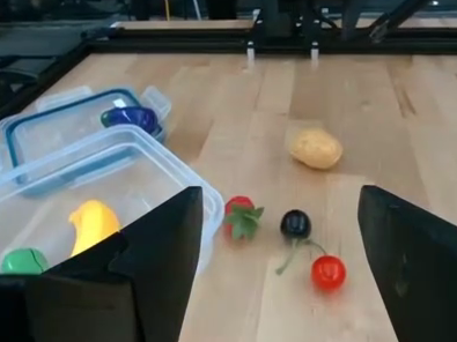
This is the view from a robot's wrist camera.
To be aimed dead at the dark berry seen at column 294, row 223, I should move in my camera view down.
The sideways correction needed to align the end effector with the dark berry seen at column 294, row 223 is 2.7 cm to the right.
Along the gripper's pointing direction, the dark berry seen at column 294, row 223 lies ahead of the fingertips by 17.2 cm.
